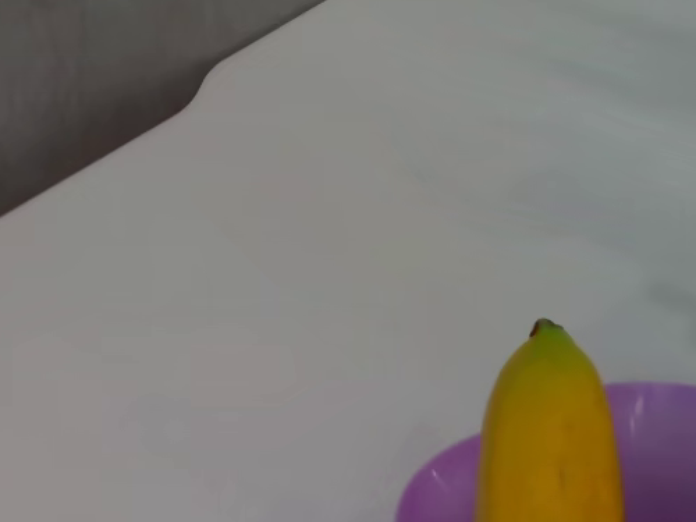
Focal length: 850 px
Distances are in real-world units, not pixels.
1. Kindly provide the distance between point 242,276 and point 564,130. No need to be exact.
192 mm
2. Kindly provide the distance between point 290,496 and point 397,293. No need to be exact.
109 mm
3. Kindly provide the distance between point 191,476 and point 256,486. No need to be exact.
26 mm
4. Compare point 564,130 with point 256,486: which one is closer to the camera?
point 256,486
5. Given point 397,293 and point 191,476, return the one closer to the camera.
point 191,476
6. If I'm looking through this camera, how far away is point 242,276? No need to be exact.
400 mm
